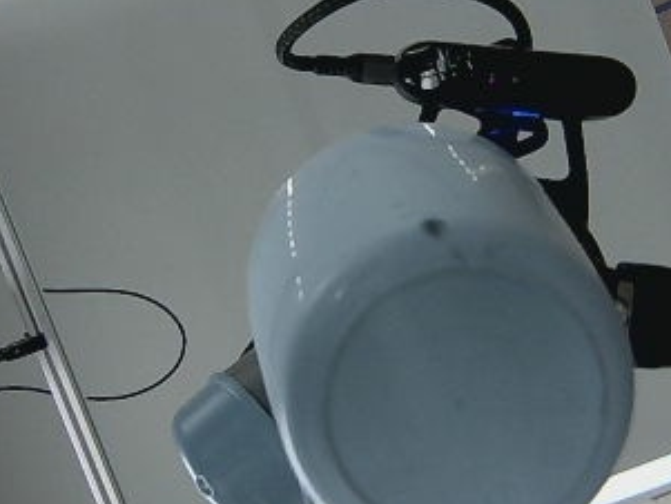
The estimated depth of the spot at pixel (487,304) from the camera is 21.0 cm.
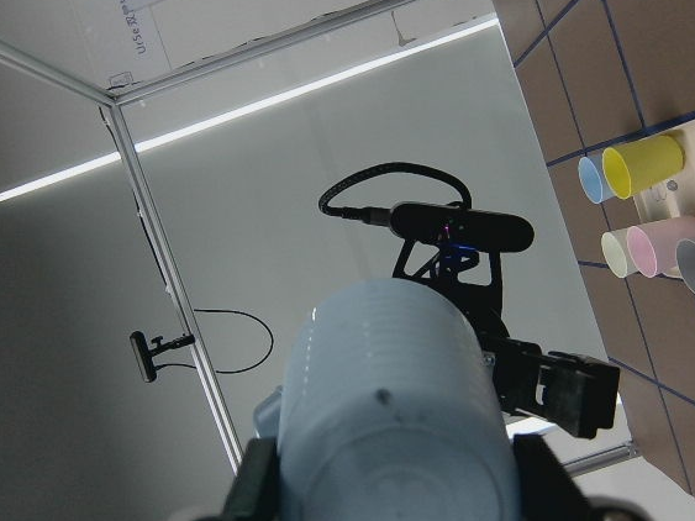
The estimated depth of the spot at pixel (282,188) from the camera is 234.1 cm.
